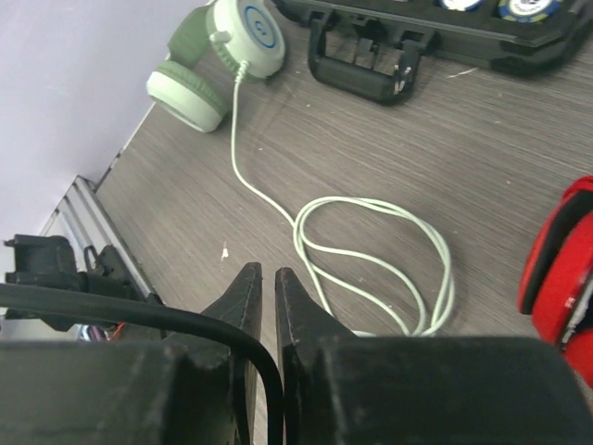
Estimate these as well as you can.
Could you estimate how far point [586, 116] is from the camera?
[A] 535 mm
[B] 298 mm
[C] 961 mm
[B] 298 mm

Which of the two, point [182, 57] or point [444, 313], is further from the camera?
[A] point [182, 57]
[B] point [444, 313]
[A] point [182, 57]

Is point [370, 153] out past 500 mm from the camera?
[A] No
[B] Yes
[A] No

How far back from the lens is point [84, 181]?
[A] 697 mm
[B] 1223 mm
[A] 697 mm

